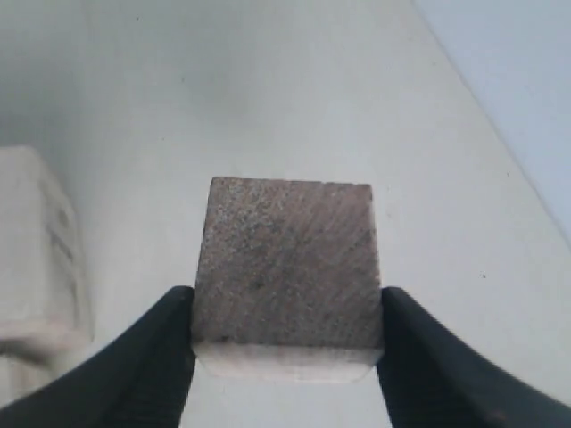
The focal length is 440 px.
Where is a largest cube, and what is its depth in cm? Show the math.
Pixel: (288, 296)
Opposite edges: (284, 378), (294, 182)
Size in pixels = sqrt((294 - 284)^2 + (378 - 182)^2) = 196 px
Real size ≈ 5.0 cm
Distance = focal length * real size / size in pixels = 440 * 5.0 / 196 = 11.2 cm
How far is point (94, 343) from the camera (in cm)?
23.8
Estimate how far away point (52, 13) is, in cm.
33.6
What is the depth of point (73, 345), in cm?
22.5
